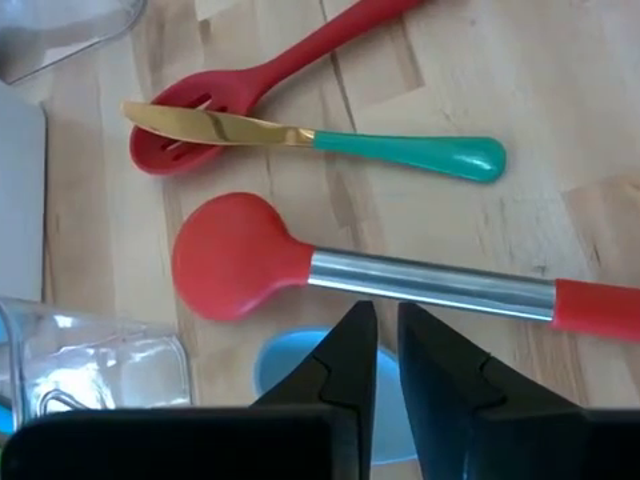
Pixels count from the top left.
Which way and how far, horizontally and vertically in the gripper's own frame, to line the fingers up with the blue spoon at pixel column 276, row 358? The sideways and vertical offset from the gripper's axis to the blue spoon at pixel column 276, row 358 is 44 mm left and 68 mm down.
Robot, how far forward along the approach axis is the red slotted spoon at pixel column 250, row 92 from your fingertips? 170 mm.
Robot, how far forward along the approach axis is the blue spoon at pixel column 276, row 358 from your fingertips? 82 mm.
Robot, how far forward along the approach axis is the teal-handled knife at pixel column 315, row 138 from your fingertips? 143 mm.
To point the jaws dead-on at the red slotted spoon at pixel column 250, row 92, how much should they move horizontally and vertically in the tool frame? In the tool frame, pointing the fingers straight at the red slotted spoon at pixel column 250, row 92 calls for a shift of 67 mm left and 53 mm up.
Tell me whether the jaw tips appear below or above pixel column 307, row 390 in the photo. The jaw tips appear above pixel column 307, row 390 in the photo.
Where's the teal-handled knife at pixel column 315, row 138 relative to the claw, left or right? I'm going with left.
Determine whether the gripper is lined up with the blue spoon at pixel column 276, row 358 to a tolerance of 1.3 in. no
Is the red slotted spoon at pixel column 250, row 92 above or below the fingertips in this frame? In the frame, the red slotted spoon at pixel column 250, row 92 is above the fingertips.
